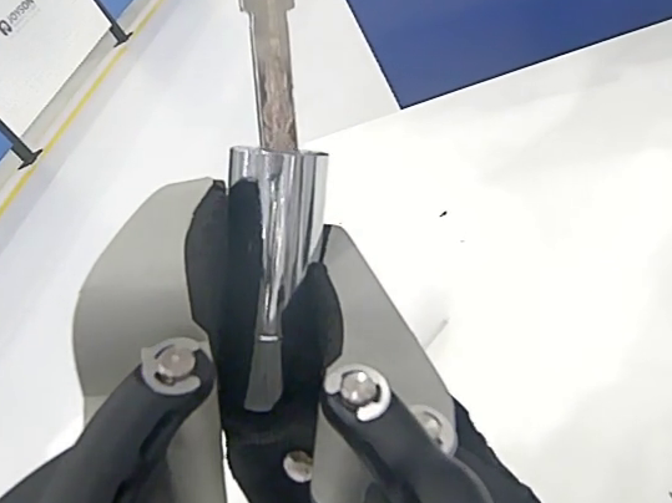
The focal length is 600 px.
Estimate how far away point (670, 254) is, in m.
0.382
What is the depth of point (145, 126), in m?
2.952
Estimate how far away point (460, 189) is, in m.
0.534
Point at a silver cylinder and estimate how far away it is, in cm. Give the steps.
Position in the image: (288, 179)
Edges: (278, 151), (278, 399)
Apparent size = 399 - 151 = 248 px
Actual size ≈ 4.5 cm
Depth = focal length × actual size / apparent size = 600 × 4.5 / 248 = 10.9 cm
